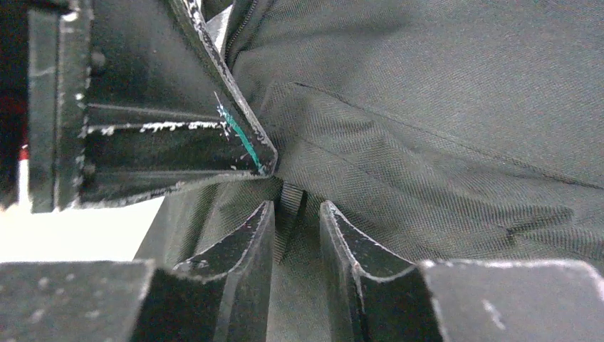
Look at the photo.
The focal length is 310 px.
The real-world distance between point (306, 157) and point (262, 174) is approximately 22 mm.
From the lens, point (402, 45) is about 158 mm away.
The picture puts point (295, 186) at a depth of 148 mm.
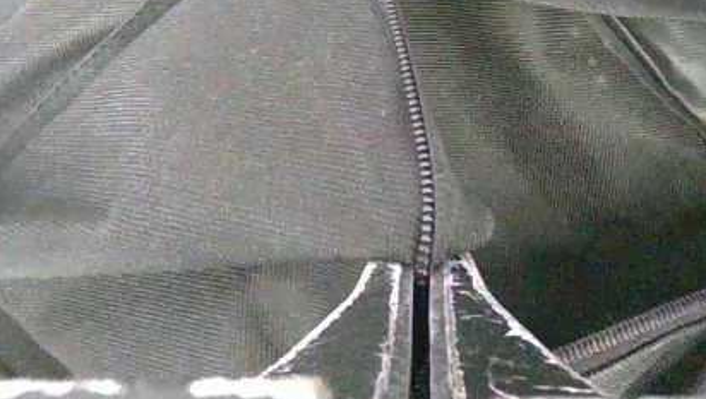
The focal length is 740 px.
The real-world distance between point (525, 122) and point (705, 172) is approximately 56 mm.
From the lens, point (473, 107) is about 199 mm away.
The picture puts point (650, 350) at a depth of 181 mm.
